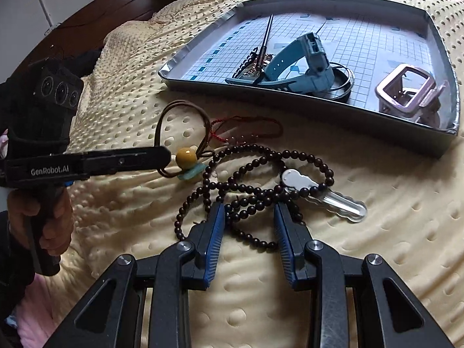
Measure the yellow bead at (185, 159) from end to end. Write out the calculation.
True span ≈ 1.8 cm
Edge pixels: (183, 147), (188, 169)
Span in pixels = sqrt((188 - 183)^2 + (169 - 147)^2) = 23 px
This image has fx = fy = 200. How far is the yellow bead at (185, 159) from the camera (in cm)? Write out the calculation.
Depth = focal length * true span / span in pixels = 200 * 1.8 / 23 = 15.7 cm
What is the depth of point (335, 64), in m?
0.17
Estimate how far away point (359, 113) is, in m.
0.11
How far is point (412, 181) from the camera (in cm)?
9.2
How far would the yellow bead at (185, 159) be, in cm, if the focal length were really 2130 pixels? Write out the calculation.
Depth = focal length * true span / span in pixels = 2130 * 1.8 / 23 = 166.7 cm
